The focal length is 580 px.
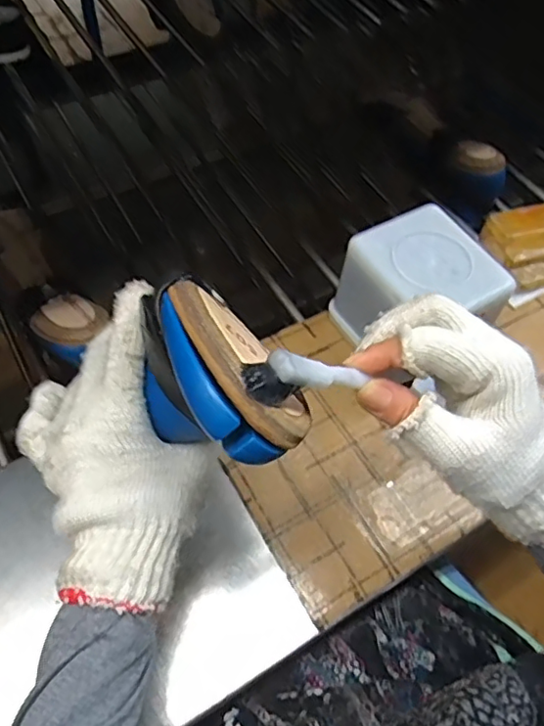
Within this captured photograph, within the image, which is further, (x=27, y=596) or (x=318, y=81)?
(x=318, y=81)

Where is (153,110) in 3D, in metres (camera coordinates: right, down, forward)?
(-0.261, -0.555, 1.265)

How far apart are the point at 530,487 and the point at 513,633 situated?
0.273 metres

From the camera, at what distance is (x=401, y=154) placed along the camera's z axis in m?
0.766

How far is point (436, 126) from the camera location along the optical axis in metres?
0.739

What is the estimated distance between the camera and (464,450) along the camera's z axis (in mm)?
273

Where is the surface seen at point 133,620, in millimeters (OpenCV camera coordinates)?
(-70, 130, 292)

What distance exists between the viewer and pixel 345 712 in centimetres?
38.6

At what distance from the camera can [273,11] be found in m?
1.011

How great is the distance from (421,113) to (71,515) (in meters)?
0.674

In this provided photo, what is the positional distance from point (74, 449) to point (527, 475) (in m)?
0.230

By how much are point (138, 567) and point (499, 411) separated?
0.645 ft

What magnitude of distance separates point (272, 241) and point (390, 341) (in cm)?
78.5

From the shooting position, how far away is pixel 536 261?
59.1 cm

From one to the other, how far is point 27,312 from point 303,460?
11.33 inches

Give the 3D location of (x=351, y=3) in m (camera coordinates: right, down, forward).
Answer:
(0.140, -0.630, 1.010)

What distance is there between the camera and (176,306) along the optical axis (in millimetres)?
256

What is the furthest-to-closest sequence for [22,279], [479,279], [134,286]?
[22,279], [479,279], [134,286]

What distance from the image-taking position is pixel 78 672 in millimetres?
279

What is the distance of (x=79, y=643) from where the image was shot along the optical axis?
0.932 ft

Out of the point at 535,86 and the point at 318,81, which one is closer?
the point at 318,81

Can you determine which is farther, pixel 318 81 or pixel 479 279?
pixel 318 81

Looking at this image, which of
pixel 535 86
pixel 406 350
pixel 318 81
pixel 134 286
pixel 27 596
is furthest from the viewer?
pixel 535 86
